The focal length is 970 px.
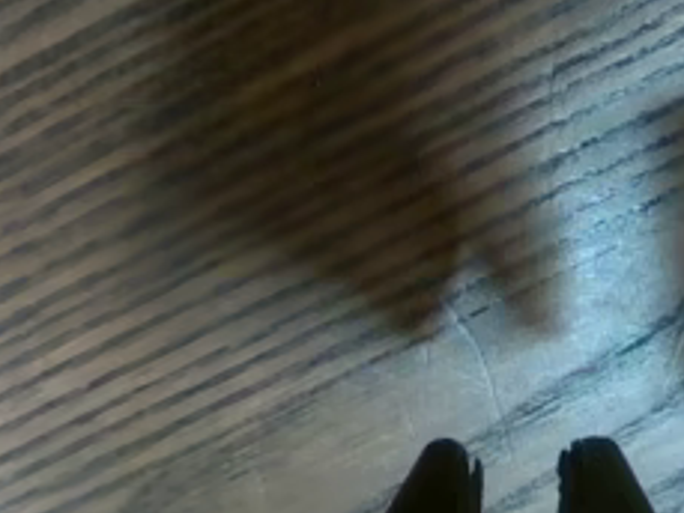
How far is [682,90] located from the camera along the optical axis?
92 millimetres

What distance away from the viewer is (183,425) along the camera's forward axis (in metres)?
0.119

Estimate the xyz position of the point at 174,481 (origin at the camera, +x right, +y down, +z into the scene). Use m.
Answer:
(-0.019, 0.026, 0.123)

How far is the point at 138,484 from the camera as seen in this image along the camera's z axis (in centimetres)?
12.4

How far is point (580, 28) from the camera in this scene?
8.9 cm

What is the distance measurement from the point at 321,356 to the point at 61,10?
0.149ft

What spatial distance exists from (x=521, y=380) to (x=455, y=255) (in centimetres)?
1.8

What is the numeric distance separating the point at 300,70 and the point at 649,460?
0.208ft

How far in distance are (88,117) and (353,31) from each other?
2.8 centimetres

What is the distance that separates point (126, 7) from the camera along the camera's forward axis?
93 millimetres

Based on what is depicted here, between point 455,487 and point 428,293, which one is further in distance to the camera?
point 428,293

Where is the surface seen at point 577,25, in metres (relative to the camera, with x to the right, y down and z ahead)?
(0.023, -0.022, 0.089)

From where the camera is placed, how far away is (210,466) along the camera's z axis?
12.2cm

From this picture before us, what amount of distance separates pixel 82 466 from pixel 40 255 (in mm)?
29

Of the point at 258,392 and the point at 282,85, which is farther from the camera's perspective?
the point at 258,392

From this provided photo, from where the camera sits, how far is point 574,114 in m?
0.094

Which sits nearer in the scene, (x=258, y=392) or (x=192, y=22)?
(x=192, y=22)

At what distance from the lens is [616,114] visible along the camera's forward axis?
0.094 m

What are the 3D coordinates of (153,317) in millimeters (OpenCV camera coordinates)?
(-20, 6, 111)

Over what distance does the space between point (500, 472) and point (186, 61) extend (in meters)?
0.061

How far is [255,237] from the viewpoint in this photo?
0.344 feet
